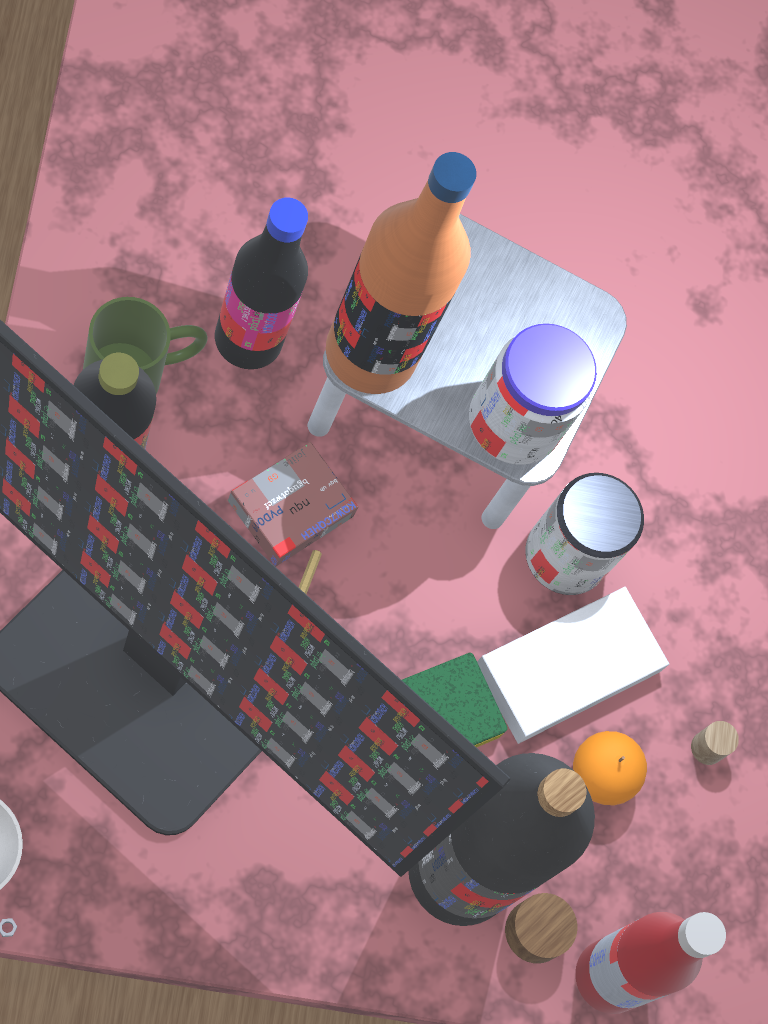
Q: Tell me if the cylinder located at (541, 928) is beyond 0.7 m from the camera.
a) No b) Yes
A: b) Yes
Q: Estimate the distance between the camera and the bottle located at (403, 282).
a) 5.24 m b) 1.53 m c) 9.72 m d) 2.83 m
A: b) 1.53 m
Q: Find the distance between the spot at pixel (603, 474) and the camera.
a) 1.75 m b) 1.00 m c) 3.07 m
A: a) 1.75 m
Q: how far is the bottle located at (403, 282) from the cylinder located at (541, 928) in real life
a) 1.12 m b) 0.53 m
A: b) 0.53 m
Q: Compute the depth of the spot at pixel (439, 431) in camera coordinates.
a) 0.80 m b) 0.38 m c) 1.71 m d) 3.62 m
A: c) 1.71 m
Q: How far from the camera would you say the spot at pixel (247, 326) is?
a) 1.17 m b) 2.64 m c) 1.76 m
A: c) 1.76 m
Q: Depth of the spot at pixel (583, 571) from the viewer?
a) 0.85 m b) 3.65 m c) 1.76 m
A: c) 1.76 m
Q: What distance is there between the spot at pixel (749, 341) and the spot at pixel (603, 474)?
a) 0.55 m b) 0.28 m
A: b) 0.28 m
